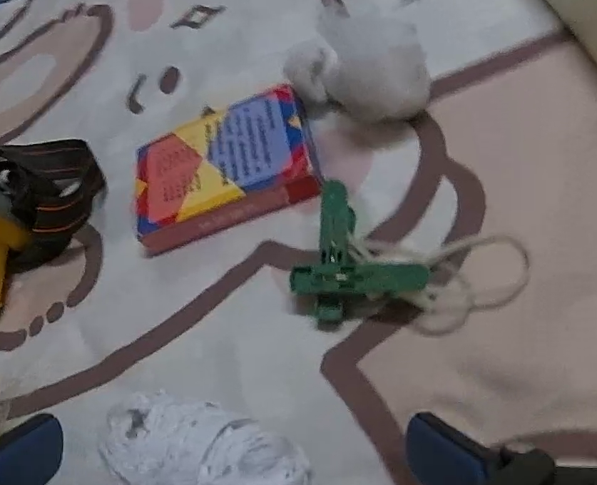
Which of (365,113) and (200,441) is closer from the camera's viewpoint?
(200,441)

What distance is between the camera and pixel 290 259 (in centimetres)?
22.7

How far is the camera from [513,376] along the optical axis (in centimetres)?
17.9

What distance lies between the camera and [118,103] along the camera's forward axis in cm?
31.9

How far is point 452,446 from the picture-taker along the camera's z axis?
104 mm

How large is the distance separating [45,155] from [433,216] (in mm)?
209

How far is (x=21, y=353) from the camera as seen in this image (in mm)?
249

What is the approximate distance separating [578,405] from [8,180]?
0.932ft

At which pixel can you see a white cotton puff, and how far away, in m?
(370, 66), 0.216 m

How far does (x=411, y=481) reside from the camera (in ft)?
0.564

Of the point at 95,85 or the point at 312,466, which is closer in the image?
the point at 312,466

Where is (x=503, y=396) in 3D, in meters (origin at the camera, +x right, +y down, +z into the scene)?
(0.075, 0.053, 0.177)

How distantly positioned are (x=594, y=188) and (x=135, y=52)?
28.9cm

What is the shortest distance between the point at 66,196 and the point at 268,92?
0.116m

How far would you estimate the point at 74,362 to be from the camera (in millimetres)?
237

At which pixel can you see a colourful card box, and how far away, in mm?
(227,163), 245 mm

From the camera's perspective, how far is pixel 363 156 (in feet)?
0.789

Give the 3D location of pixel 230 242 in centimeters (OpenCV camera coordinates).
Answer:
(-3.1, 0.0, 24.2)

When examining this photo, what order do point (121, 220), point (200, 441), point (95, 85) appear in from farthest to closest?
point (95, 85), point (121, 220), point (200, 441)
